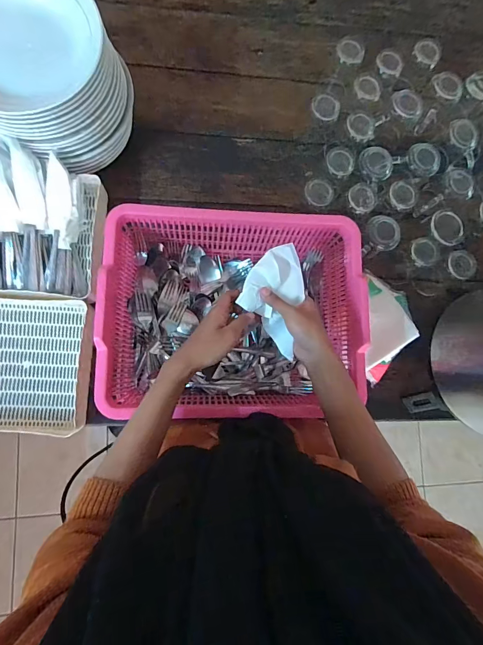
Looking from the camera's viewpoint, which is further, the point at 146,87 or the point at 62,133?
the point at 146,87

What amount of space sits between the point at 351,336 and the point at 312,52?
0.604m

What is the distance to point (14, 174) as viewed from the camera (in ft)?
1.721

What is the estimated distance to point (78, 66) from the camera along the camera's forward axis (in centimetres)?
48.1

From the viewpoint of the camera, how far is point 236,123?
2.191 ft

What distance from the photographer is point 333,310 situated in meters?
0.600

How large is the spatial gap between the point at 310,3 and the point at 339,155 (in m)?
0.395

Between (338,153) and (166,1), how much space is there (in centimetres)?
49.1

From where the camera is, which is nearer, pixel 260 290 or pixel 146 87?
pixel 260 290

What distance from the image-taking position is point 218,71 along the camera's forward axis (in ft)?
2.249

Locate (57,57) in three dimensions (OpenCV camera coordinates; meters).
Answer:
(-0.257, -0.369, 0.478)

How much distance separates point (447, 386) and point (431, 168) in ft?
1.268

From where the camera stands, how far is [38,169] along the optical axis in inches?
20.77

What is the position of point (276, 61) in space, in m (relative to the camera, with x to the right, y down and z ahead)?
(0.072, -0.537, 0.706)

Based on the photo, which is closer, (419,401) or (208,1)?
(419,401)

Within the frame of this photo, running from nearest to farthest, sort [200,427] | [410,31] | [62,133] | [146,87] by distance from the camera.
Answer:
1. [200,427]
2. [62,133]
3. [146,87]
4. [410,31]

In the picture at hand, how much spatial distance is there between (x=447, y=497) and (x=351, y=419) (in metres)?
1.256

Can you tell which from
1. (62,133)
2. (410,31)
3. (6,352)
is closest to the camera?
(62,133)

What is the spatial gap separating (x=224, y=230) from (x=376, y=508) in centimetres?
46.3

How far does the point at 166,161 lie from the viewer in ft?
2.116

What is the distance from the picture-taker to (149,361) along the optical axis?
563mm

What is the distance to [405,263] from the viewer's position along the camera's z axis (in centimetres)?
65.0

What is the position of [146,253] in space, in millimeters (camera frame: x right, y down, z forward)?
(-159, -116, 575)
